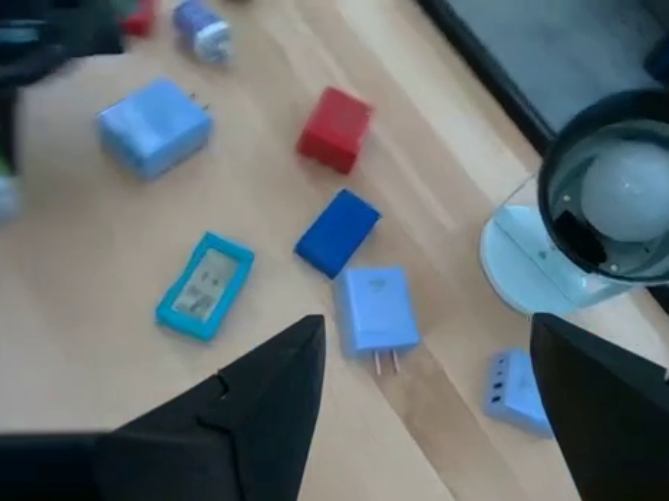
the blue block at <154, 127> grasp width ... 6.1 cm.
the blue block at <154, 127> camera distance ... 29.8 cm.
